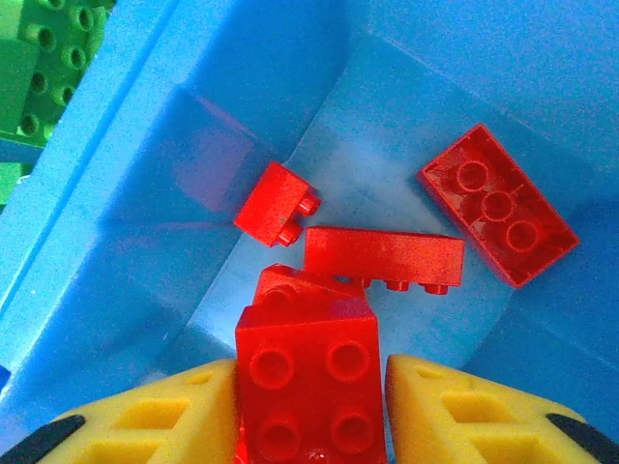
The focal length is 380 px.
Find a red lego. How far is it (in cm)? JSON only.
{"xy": [476, 181], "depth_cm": 15.9}
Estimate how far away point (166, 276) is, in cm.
13.5
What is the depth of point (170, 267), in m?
0.13
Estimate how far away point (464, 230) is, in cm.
16.5
